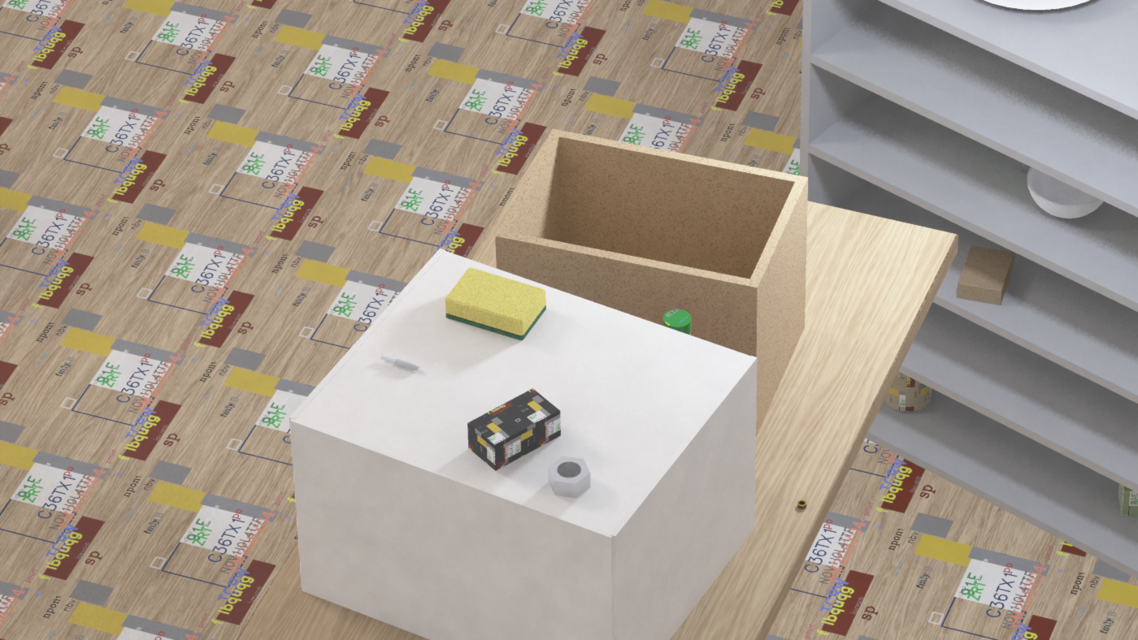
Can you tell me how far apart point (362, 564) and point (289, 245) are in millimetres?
1803

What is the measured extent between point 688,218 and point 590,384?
1.428 feet

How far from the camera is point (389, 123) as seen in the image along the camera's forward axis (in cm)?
699.5

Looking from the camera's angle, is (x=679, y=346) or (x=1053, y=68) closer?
(x=679, y=346)

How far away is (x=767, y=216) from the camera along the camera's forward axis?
532.2cm

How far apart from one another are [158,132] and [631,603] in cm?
226.2

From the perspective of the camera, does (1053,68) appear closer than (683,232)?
No

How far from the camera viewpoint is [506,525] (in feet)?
15.986

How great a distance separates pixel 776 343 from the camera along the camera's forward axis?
17.366 feet

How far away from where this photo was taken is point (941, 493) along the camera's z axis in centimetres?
636.4

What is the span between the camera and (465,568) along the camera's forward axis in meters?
4.946

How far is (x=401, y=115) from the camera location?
275.97 inches

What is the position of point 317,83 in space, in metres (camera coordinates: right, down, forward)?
(-0.375, -0.353, 7.073)

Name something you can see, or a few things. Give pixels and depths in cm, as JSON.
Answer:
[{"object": "plug", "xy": [401, 363], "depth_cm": 500.2}, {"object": "box", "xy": [514, 429], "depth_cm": 487.6}]

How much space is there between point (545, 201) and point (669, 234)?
0.499 ft

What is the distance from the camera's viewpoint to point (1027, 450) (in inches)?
252.23

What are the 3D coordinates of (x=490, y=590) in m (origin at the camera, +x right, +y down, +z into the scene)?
(-0.082, 0.282, 4.946)

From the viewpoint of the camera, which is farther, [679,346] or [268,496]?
[268,496]
